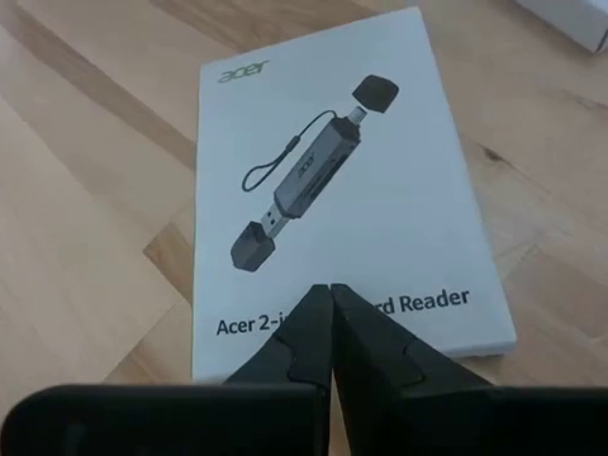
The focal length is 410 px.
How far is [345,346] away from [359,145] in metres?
0.064

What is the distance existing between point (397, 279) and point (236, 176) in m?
0.063

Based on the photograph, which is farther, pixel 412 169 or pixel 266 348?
pixel 412 169

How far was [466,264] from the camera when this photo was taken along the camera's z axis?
100 mm

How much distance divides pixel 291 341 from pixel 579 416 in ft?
0.147

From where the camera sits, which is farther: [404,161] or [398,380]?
[404,161]

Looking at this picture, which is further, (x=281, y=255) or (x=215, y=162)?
(x=215, y=162)

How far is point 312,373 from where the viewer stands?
0.062 meters

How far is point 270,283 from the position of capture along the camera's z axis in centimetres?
11.3

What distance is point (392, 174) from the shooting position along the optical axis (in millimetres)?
117

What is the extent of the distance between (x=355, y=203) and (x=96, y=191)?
0.116 m

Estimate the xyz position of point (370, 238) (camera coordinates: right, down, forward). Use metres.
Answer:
(0.017, 0.003, 0.109)

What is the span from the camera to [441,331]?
0.311ft

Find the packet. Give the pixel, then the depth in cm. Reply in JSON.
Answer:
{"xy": [392, 203], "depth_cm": 11.2}

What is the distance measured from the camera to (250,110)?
0.145 meters

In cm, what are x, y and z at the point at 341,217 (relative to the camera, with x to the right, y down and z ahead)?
(1.0, -0.3, 11.5)

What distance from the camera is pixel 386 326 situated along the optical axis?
0.081 metres

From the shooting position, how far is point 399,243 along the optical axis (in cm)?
10.6
